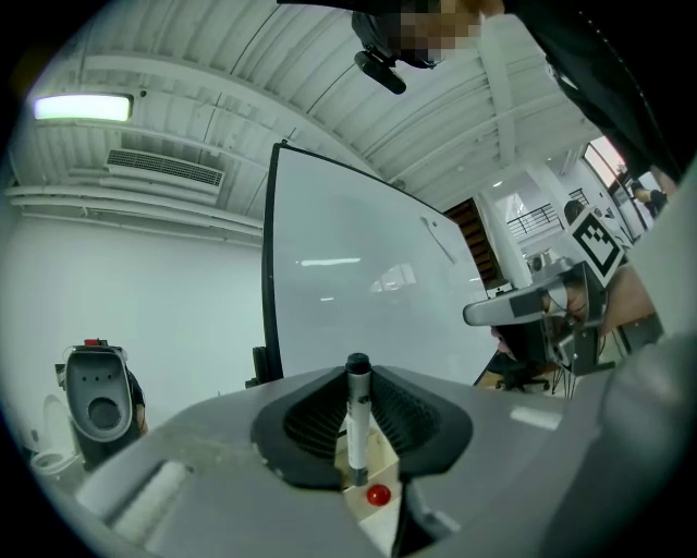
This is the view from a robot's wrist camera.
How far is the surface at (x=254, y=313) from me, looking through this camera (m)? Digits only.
1.72

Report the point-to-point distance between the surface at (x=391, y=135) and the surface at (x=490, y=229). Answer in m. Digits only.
2.35

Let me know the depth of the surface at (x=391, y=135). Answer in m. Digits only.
1.26

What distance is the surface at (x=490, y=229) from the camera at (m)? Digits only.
2.30

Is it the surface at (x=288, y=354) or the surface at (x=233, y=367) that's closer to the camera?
surface at (x=288, y=354)

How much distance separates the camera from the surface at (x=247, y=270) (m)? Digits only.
1.79

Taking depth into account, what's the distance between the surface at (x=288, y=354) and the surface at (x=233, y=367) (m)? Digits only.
1.83

